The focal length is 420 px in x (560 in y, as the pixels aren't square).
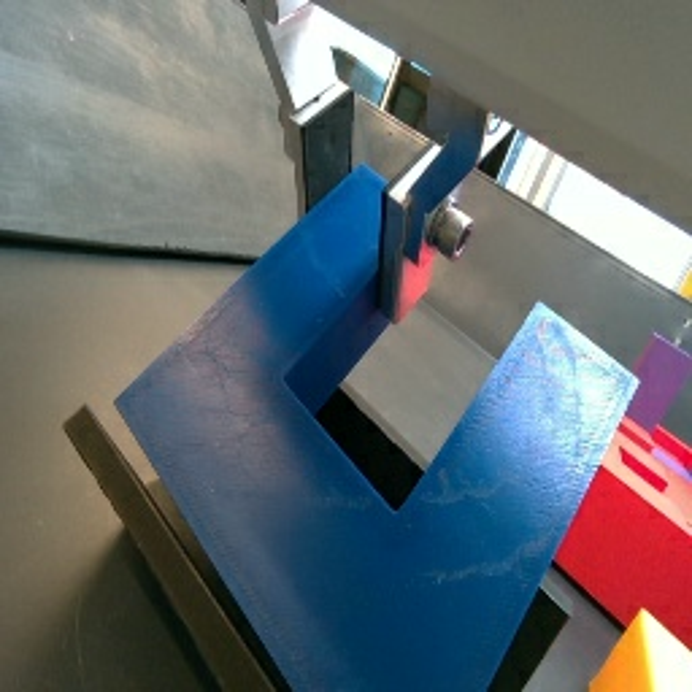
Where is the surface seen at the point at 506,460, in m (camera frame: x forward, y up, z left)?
(0.146, -0.030, -0.059)

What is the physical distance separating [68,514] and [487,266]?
50.8 cm

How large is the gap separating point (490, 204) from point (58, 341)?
0.500 meters

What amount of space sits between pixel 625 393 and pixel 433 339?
31.0cm

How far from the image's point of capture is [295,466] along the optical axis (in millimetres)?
148

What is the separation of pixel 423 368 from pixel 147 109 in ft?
0.882

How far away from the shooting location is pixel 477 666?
0.120 metres

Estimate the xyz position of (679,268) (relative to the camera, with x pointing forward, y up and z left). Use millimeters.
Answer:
(503, 69, -411)

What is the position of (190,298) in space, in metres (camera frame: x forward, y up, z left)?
(0.269, 0.023, 0.095)

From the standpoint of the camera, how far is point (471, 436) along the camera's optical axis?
15.1 centimetres

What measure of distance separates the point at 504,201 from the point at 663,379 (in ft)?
0.843

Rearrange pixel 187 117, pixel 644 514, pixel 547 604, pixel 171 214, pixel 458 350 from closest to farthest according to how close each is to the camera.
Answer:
pixel 547 604 → pixel 644 514 → pixel 171 214 → pixel 187 117 → pixel 458 350

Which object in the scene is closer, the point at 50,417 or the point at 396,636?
the point at 396,636

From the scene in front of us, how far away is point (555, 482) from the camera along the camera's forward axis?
142 mm

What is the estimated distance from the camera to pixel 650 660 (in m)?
0.147

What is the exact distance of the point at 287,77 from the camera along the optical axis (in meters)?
0.175

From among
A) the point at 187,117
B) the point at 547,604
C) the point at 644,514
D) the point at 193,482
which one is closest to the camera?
the point at 547,604

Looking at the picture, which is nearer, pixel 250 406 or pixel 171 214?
pixel 250 406

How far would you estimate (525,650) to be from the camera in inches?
4.94

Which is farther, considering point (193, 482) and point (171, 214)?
point (171, 214)

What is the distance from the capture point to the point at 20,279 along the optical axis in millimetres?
202

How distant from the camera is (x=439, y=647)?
123 millimetres

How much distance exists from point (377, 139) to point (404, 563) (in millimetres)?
560
